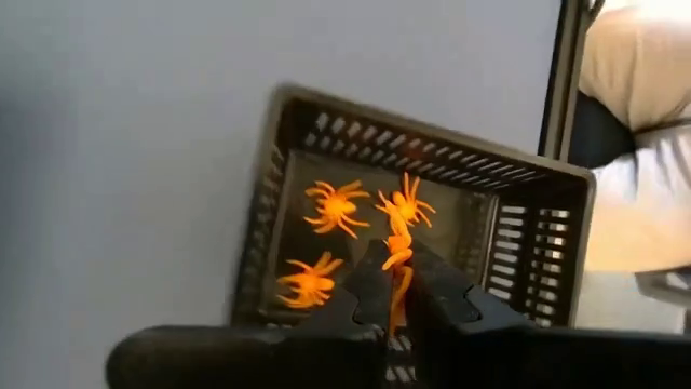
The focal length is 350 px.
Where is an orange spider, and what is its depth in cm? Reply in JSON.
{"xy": [315, 284], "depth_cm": 17.7}
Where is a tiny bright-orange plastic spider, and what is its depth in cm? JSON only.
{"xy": [408, 204], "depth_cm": 19.3}
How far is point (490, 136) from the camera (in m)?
0.22
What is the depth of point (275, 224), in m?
0.17
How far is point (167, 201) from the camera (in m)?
0.16
